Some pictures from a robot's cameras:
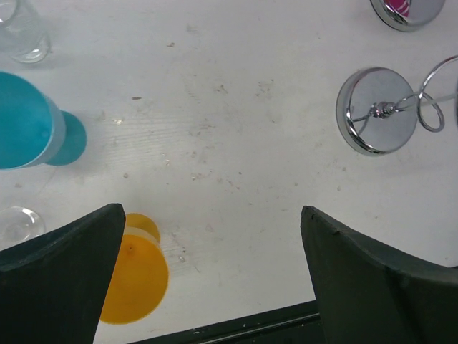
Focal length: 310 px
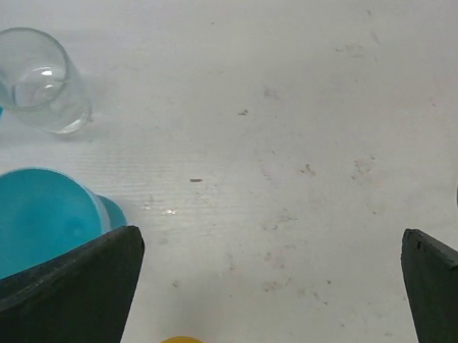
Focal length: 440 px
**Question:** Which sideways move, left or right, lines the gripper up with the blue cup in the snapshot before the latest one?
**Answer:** left

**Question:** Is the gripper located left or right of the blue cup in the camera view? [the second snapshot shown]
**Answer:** right

